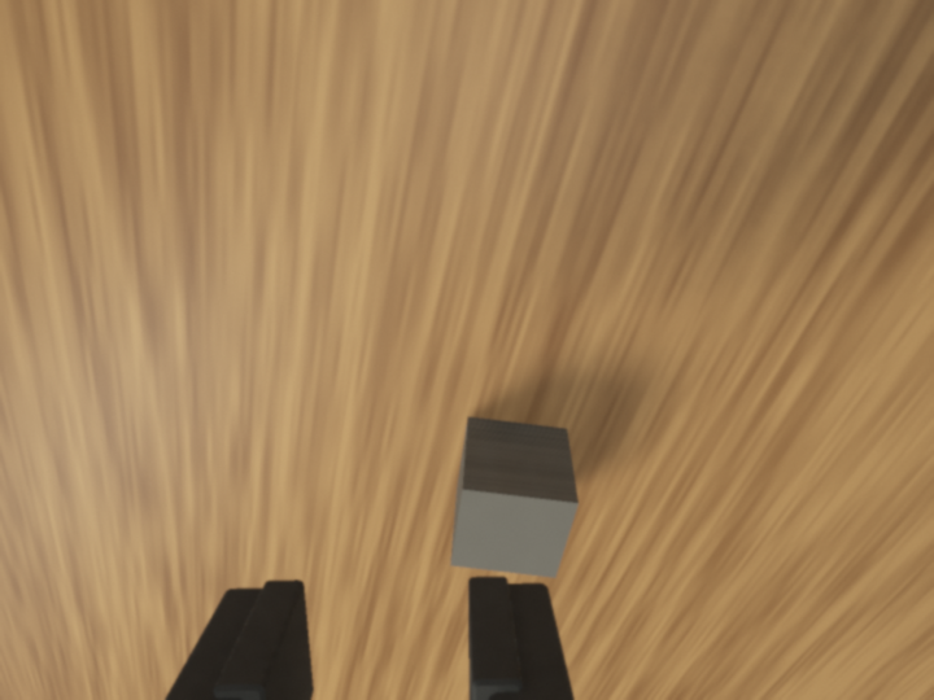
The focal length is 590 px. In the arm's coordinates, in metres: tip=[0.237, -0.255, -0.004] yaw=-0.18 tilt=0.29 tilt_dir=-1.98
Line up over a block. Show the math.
Block: at (514, 498)
Spot straight below the gripper: (427, 409)
Offset right in the image: about 0.021 m
Offset up in the image: about -0.004 m
Image right, in the arm's axes = (cos(yaw), sin(yaw)) = (cos(-0.18), sin(-0.18)) = (0.984, -0.179)
Image up, in the arm's axes = (-sin(yaw), cos(yaw)) = (0.179, 0.984)
Move = offset right * image right + offset up * image up = 0.021 * (0.984, -0.179) + (-0.004) * (0.179, 0.984) = (0.020, -0.008) m
New position = tip + move = (0.237, -0.255) + (0.020, -0.008) = (0.257, -0.263) m
Length of the move = sqrt(0.020^2 + (-0.008)^2) = 0.022 m
Already lined up (within 0.02 m)? 0.022 >= 0.02, so no
